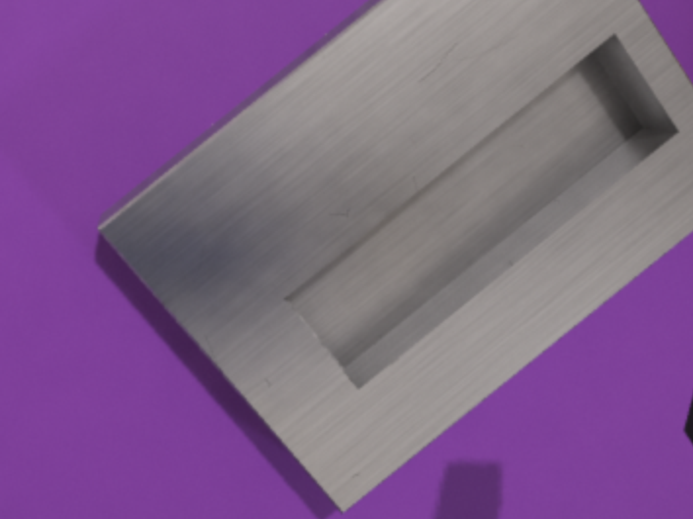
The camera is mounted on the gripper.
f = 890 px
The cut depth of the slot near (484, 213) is 11 mm.
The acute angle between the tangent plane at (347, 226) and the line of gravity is 90 deg.
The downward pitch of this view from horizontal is 73 deg.
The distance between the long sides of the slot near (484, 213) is 21 mm.
